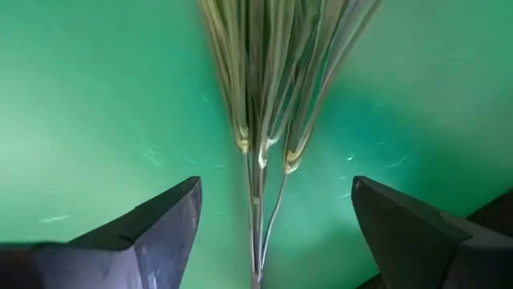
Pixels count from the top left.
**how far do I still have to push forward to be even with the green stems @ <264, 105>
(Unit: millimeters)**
20

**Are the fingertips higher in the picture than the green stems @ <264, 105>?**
No.

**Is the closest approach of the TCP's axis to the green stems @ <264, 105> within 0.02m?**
No.

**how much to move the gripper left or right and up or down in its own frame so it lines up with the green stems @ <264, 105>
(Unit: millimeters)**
7 to the left, 30 up

